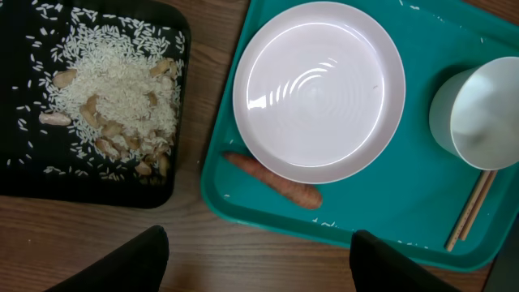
Best lateral move for the gripper to clear the carrot: left.
from the camera's view, the black tray at x=27, y=182 is, relative to the round pale pinkish-white plate at x=319, y=92, on the left.
In the camera's frame, moving the teal tray at x=401, y=199 to where the black tray at x=27, y=182 is takes 416 mm left, 31 mm up and 69 mm back.
the on-screen vertical direction for getting the round pale pinkish-white plate at x=319, y=92 to the black tray at x=27, y=182 is down
